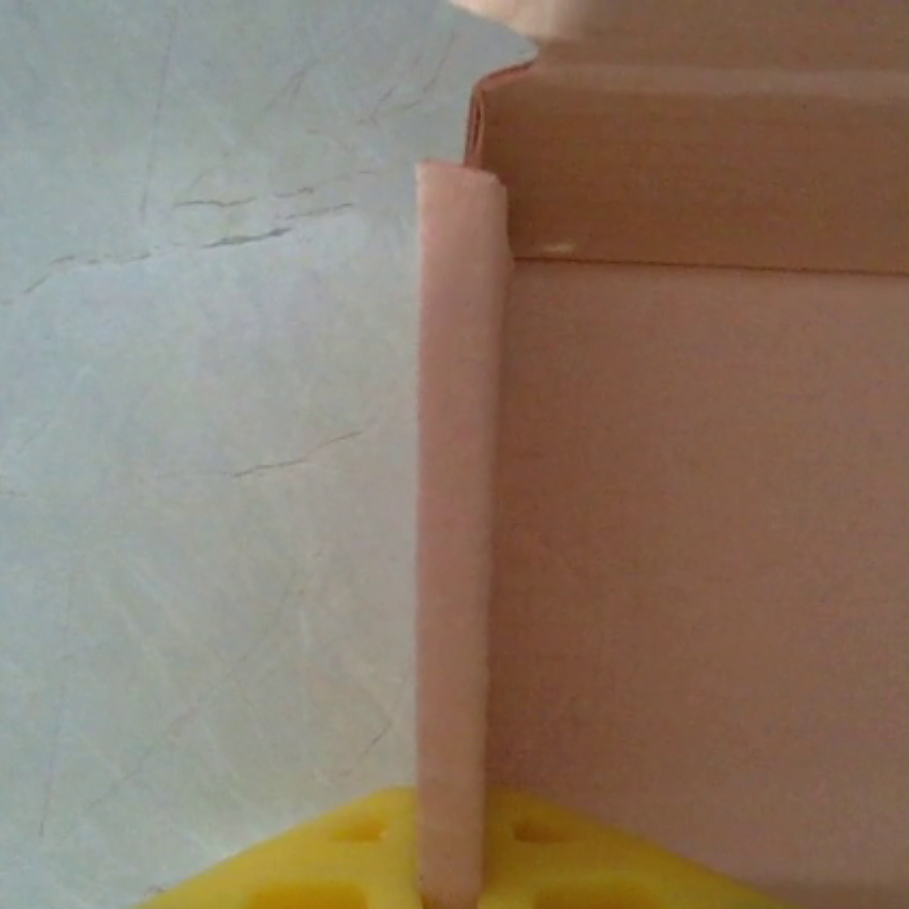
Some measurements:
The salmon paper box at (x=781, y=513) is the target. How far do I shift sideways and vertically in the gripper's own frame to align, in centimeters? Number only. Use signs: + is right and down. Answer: +4.1, -2.8
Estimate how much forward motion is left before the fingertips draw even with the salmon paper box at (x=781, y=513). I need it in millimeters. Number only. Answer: 24
